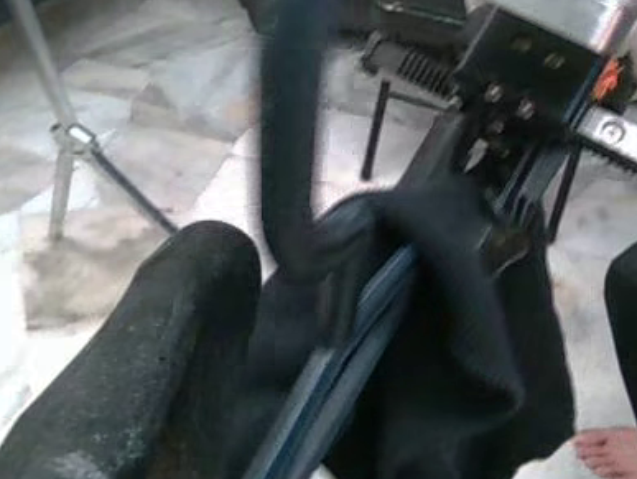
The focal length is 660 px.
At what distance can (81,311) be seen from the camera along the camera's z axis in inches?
46.66

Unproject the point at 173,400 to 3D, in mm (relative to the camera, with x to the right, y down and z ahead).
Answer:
(-14, 15, 65)

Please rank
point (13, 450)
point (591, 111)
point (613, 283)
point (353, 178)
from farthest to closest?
point (353, 178) → point (591, 111) → point (613, 283) → point (13, 450)

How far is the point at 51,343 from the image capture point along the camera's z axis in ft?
3.764

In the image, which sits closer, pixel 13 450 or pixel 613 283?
pixel 13 450

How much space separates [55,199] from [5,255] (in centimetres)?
19.4

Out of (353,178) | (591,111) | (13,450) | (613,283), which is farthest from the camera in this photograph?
(353,178)

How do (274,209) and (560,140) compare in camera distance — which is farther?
(560,140)

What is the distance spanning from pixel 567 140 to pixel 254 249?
5.21 inches

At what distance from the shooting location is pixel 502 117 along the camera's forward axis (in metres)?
0.195

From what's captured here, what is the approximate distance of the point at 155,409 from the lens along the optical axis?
0.063 meters

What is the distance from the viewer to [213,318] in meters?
0.078

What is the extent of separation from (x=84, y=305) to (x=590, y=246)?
0.886 meters

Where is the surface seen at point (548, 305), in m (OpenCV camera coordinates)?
(0.080, 0.023, 0.225)

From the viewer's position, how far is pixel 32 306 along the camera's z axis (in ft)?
3.965

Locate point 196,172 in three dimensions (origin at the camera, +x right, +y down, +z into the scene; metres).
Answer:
(-0.250, -0.140, 1.422)

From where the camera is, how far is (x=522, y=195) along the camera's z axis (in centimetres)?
19.7

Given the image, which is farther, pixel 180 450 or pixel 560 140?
pixel 560 140

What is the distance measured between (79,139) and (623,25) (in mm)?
977

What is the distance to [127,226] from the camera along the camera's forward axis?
1326 mm

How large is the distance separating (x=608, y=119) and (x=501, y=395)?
9.2 centimetres

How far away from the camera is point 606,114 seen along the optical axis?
193 mm
